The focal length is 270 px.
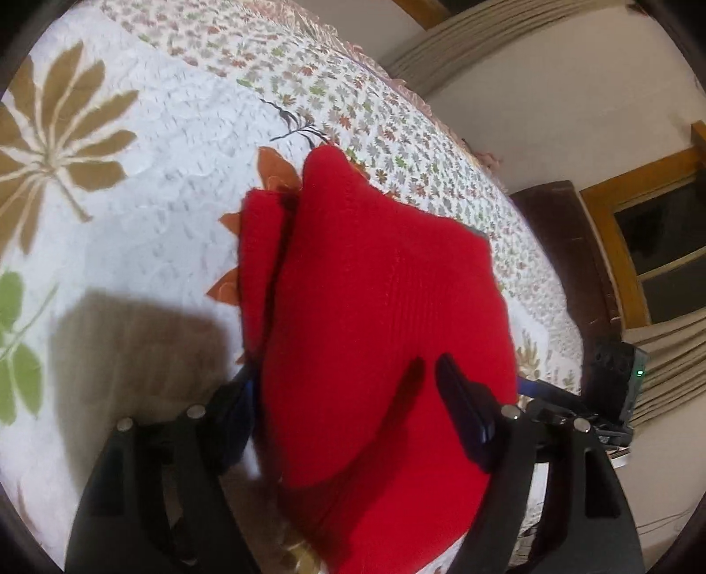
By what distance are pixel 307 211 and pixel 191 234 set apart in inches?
2.05

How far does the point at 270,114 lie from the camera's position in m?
0.138

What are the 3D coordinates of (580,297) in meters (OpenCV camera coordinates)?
(1.274, 0.042, 1.138)

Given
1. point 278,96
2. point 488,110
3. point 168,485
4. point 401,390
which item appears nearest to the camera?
point 168,485

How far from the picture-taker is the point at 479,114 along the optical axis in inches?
58.09

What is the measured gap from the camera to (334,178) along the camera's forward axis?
0.407 ft

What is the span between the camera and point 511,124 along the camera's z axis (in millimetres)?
1456

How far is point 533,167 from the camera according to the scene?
1.595m

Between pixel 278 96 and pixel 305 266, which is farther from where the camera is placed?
pixel 278 96

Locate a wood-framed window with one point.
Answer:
[662, 247]

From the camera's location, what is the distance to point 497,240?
341 millimetres

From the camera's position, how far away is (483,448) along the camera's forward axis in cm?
6.7

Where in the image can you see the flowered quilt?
(132, 220)

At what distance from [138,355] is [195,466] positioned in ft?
0.158

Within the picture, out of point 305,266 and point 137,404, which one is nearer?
point 137,404

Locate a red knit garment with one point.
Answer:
(388, 309)

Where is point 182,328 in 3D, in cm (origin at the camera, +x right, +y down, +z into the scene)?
(-6.3, 1.4, 8.4)

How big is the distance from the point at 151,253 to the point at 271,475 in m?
0.102

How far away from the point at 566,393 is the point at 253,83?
1.380 ft

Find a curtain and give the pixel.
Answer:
(463, 48)

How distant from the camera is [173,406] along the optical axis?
0.074 metres
